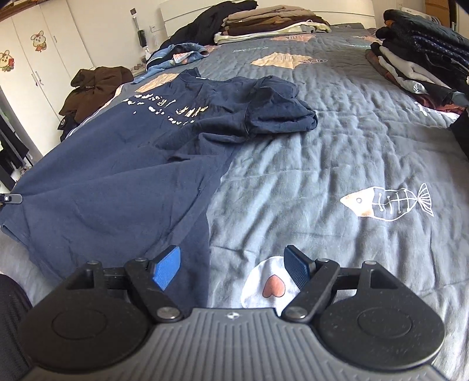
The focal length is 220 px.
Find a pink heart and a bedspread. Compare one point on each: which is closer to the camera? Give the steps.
Pink heart: at (269, 285), depth: about 20.4 cm
Bedspread: at (322, 146), depth: about 31.5 cm
Comparison: 20.4 < 31.5
Closer: pink heart
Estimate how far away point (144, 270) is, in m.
0.09
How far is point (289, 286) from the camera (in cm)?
19.6
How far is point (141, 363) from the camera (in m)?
0.03
